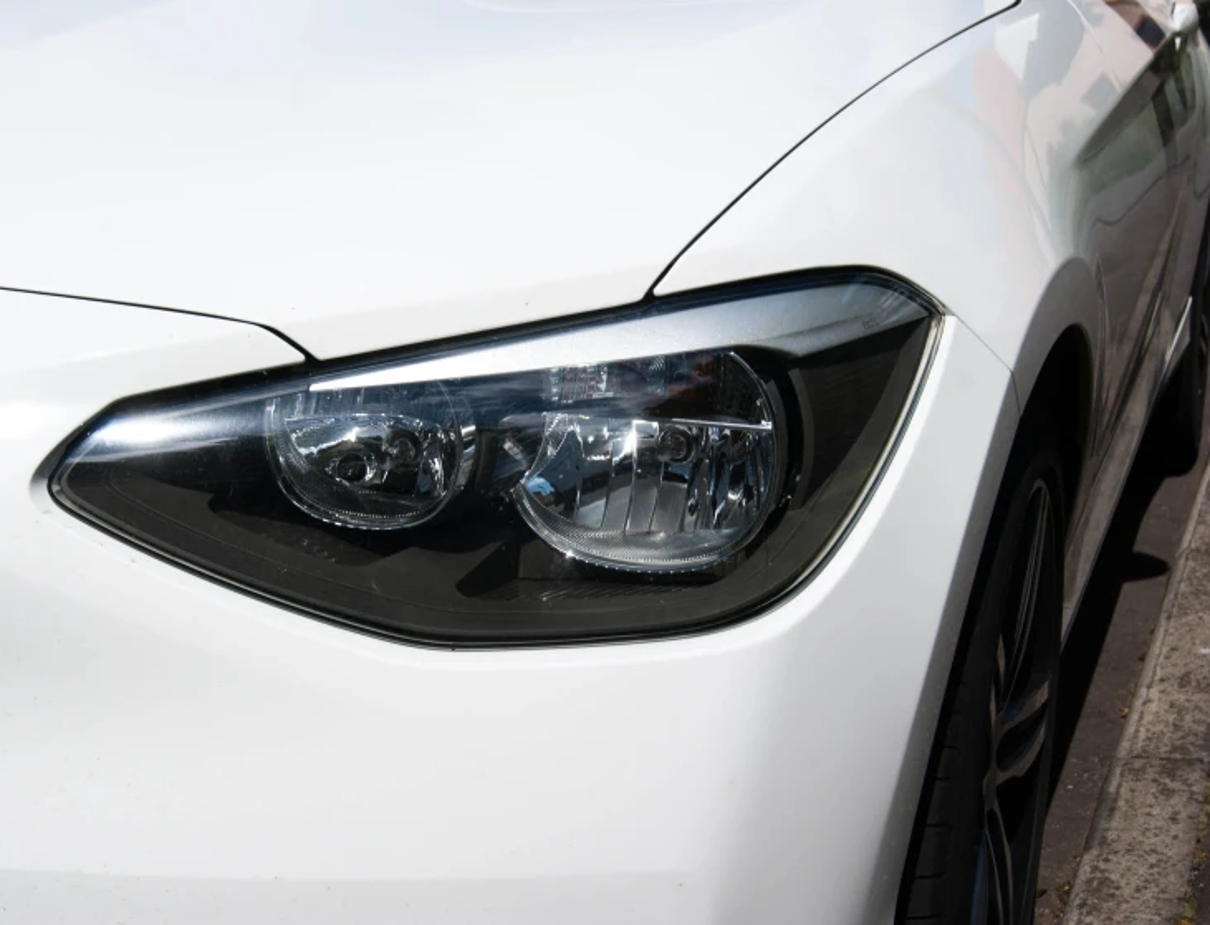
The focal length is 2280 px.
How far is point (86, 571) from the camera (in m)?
1.396
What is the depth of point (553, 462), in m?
1.489
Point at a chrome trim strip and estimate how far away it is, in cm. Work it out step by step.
Position in the image: (669, 336)
Edge pixels: (312, 386), (927, 311)
Size in pixels = √((927 - 312)² + (386 - 311)²) = 620 px
Physical size ≈ 40.4 cm
Depth = focal length × physical size / size in pixels = 2280 × 40.4 / 620 = 148.6 cm
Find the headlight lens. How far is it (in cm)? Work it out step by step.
Position in the image: (535, 467)
Edge pixels: (72, 507), (899, 421)
Size in pixels = √((899 - 72)² + (507 - 421)²) = 831 px
Physical size ≈ 53.8 cm
Depth = focal length × physical size / size in pixels = 2280 × 53.8 / 831 = 147.6 cm
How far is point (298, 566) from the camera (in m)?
1.448
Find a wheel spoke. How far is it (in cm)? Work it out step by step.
Position in the image: (1028, 591)
Edge pixels: (1008, 702), (1045, 488)
Size in pixels = √((1045 - 1008)² + (702 - 488)²) = 217 px
Physical size ≈ 17.1 cm
Depth = focal length × physical size / size in pixels = 2280 × 17.1 / 217 = 179.7 cm
